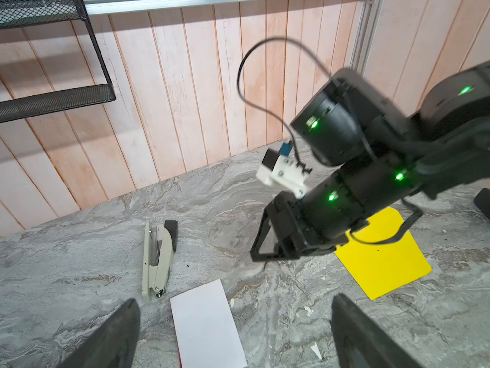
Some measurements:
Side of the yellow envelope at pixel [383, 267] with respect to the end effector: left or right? right
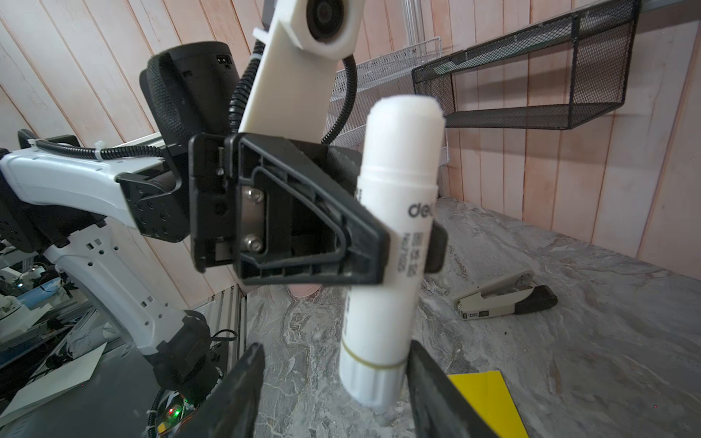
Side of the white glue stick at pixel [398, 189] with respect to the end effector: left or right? right
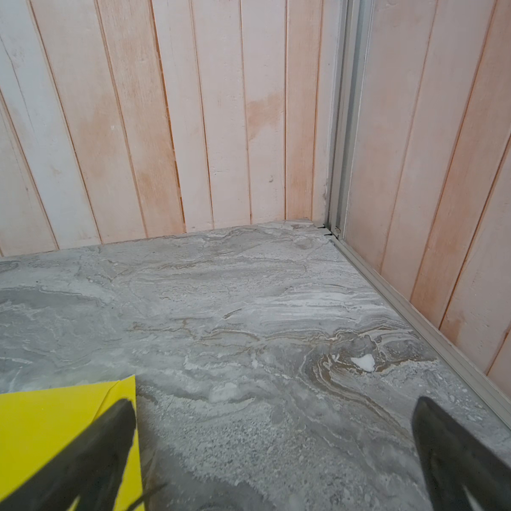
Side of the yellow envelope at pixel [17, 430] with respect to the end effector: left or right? left
